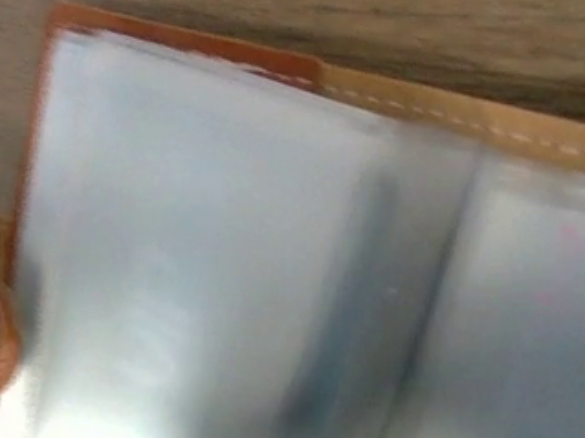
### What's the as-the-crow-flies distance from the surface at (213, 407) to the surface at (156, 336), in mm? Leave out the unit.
14

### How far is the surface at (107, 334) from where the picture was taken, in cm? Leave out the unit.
10.7

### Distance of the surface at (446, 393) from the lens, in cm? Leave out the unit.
8.2

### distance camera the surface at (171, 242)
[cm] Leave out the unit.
10.0

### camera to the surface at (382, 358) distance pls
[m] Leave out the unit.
0.086

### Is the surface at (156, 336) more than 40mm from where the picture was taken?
Yes.

